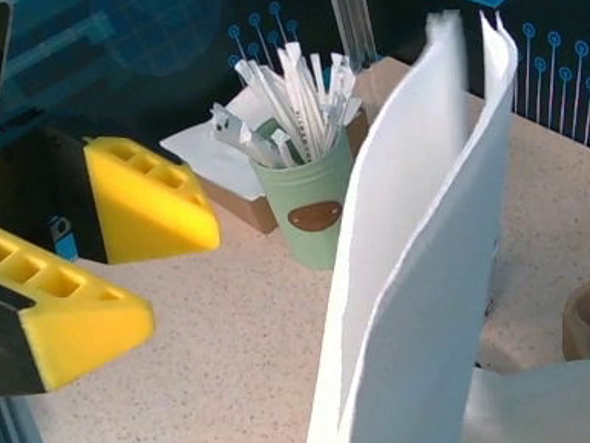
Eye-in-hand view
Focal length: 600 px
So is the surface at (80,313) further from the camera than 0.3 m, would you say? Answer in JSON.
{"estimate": false}
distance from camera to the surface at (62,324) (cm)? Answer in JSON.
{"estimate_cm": 18.2}
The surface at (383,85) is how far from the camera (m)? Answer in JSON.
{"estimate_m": 0.932}
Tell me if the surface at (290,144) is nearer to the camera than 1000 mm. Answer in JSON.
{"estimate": true}
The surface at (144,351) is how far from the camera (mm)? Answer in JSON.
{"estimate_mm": 691}
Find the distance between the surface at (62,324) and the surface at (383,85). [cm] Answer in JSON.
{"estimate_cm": 81.4}
